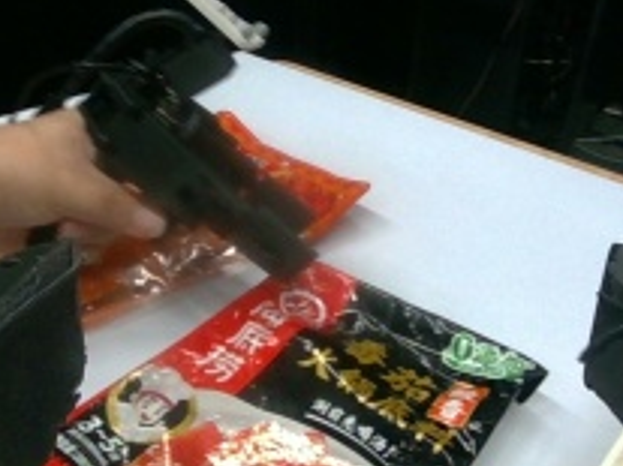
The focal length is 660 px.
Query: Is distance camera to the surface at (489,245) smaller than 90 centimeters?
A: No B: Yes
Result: B
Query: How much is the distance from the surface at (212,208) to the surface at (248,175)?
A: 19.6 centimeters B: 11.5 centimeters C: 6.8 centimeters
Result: C
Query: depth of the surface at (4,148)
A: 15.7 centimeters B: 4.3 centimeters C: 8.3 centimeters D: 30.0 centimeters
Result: D
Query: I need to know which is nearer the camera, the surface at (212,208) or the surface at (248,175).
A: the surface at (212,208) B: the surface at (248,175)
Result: A
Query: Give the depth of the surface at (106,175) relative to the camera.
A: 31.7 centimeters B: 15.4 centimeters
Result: A
